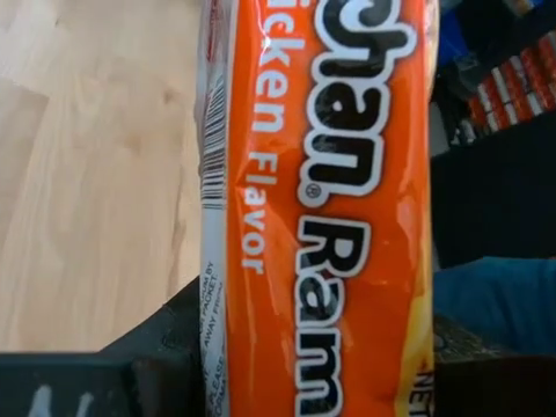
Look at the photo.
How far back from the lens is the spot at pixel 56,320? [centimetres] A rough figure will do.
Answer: 27 centimetres
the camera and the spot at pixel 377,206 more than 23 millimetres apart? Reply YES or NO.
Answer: YES
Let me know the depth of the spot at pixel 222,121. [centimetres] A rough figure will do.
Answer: 6 centimetres
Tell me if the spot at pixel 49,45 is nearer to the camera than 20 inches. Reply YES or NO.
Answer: YES
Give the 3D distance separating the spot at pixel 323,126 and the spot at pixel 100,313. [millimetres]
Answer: 303 millimetres
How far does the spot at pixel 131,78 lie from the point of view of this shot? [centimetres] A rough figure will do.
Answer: 41 centimetres
